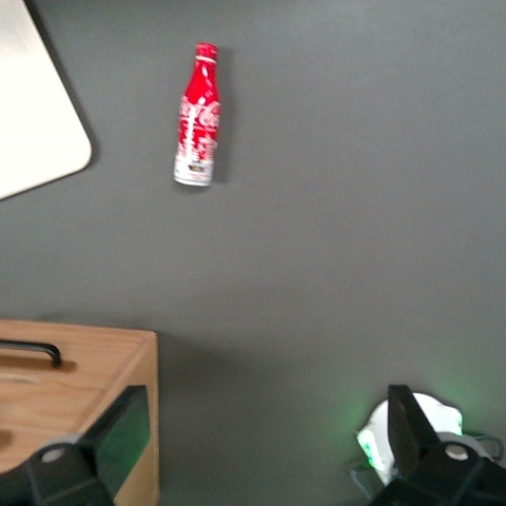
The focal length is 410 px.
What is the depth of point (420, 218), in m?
0.631
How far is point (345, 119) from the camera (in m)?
0.589
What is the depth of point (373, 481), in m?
0.755
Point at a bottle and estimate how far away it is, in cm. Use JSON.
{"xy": [201, 108], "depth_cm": 55.1}
